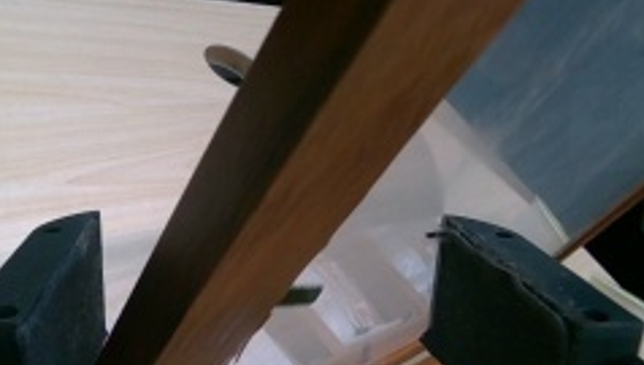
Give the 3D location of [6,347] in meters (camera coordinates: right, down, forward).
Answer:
(-0.037, 0.019, 0.063)

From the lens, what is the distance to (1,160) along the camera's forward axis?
0.247 m

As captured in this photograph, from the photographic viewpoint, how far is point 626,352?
0.072m

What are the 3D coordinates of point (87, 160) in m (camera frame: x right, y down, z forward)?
(-0.116, -0.011, 0.278)

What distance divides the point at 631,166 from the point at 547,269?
20.5 cm

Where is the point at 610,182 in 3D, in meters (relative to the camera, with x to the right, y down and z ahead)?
(0.118, 0.001, 0.269)

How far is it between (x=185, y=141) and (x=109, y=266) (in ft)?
0.356

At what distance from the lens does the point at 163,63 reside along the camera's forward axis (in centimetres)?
37.6

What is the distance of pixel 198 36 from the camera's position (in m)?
0.425

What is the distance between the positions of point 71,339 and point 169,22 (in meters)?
0.370

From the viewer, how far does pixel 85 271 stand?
86 mm

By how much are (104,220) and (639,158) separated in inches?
9.03

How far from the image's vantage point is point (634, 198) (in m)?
0.290

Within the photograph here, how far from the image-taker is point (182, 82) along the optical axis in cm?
37.3

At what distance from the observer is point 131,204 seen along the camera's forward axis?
276 millimetres

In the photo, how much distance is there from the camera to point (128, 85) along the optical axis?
13.39 inches
